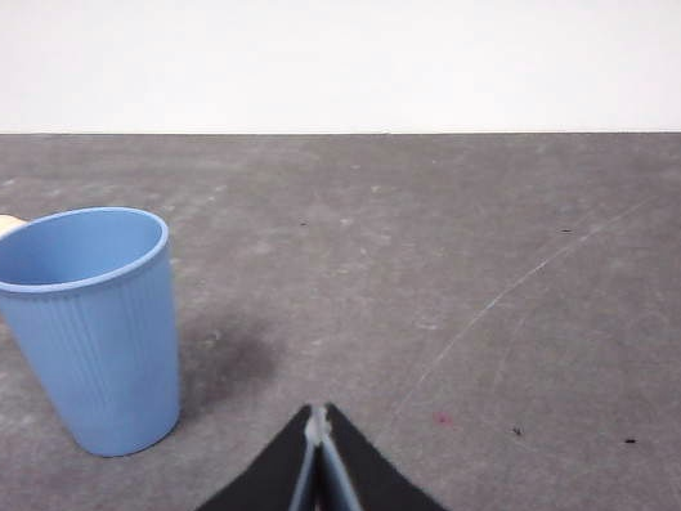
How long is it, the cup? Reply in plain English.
I make the cup about 12.4 centimetres.
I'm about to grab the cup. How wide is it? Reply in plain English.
Looks like 6.9 centimetres.
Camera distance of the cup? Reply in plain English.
It's about 24.3 centimetres away.
